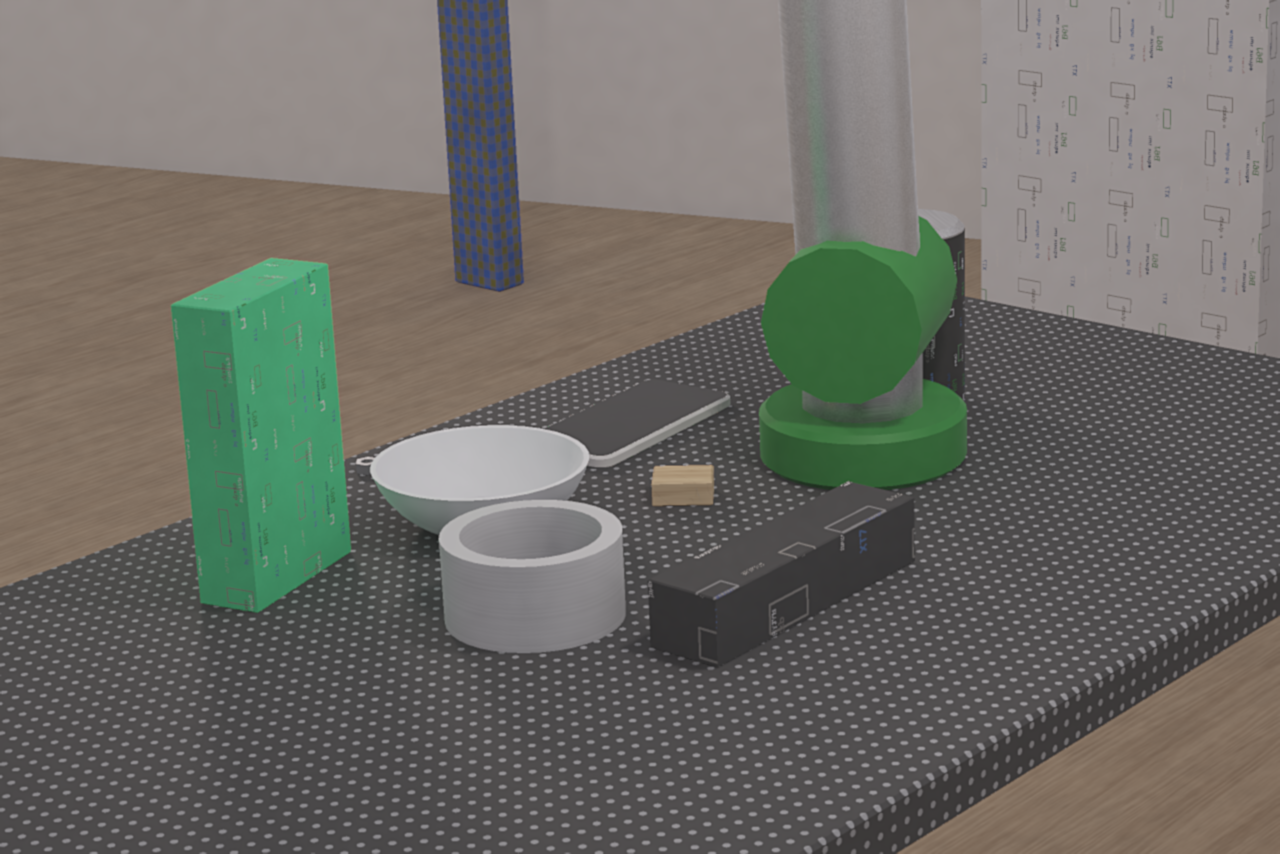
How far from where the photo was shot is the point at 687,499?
1618 mm

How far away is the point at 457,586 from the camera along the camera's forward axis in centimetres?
143.6

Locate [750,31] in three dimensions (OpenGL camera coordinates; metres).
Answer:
(0.205, 0.735, -5.131)

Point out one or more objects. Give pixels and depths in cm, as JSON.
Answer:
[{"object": "block", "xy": [683, 485], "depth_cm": 161.6}, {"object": "bowl", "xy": [476, 471], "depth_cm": 164.8}]

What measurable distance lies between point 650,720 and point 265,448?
0.280 meters

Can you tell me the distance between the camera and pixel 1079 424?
1.728 meters

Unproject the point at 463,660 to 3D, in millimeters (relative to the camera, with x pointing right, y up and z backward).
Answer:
(-91, -120, -1423)

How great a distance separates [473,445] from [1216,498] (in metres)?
0.438

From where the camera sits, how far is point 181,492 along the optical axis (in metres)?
3.958

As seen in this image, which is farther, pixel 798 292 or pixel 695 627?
pixel 798 292

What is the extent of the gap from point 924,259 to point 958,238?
93mm

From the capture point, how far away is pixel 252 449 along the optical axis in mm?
1470

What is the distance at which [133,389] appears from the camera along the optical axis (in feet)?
14.505

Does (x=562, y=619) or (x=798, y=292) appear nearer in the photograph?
(x=562, y=619)

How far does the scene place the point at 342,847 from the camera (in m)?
1.234

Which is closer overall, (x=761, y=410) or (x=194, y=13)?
(x=761, y=410)

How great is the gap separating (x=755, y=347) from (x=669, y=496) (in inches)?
12.17

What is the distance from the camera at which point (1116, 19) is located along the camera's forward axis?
3.324 m
